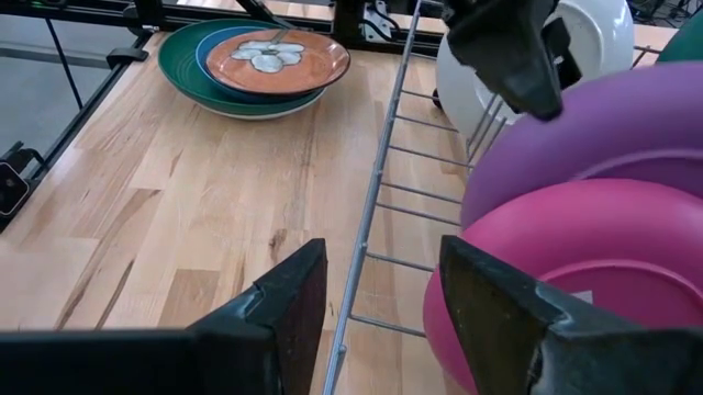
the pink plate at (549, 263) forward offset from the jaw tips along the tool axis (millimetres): 68
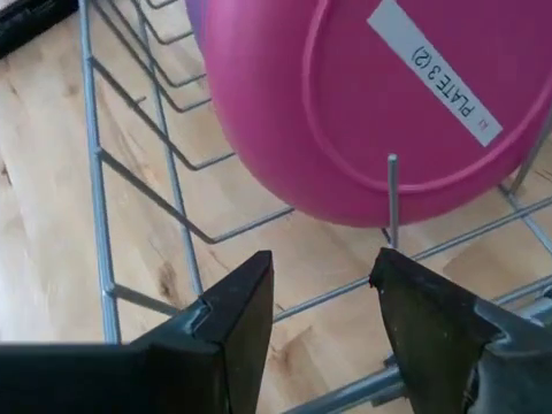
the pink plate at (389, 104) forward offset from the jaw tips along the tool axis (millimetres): 64
